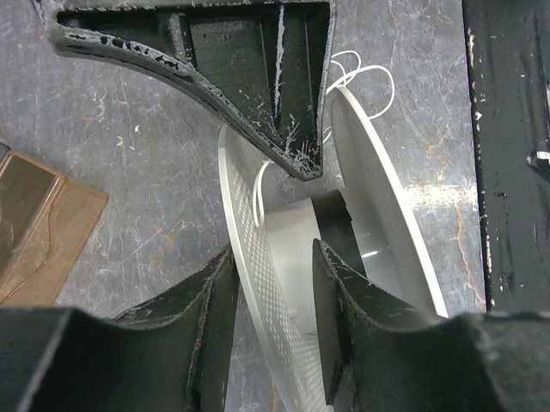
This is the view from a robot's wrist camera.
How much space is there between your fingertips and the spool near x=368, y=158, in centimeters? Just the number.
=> 5.7
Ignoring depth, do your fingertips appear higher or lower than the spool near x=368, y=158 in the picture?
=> lower
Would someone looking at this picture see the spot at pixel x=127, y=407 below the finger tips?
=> yes
